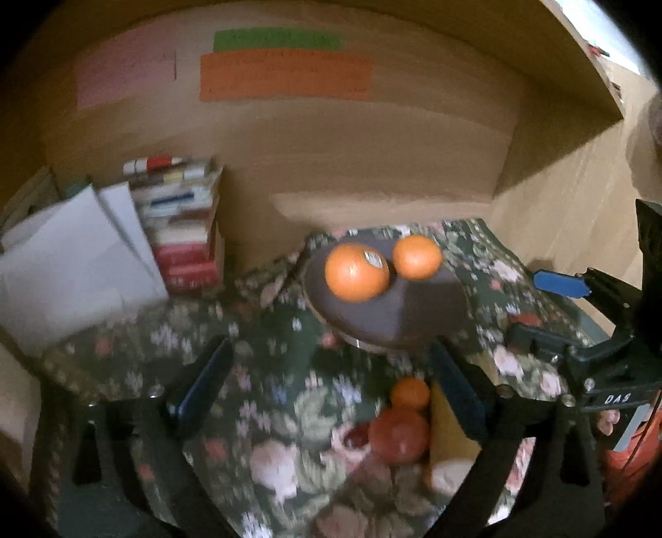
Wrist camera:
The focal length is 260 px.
Which of point 460,232 and point 372,355 is at the front, depth-wise? -> point 372,355
Is the camera more than 38 cm away from point 526,395? Yes or no? -> no
What's the camera's distance to point 252,273 (centimetres)? Digits only. -> 30.6
Please tell me the depth of point 220,305 as seen from the camera. [centimetres] Digits only. -> 23.4
Tell me how far into the scene point 205,73 sits, measured from the camera. [centimetres] Digits only. -> 19.5
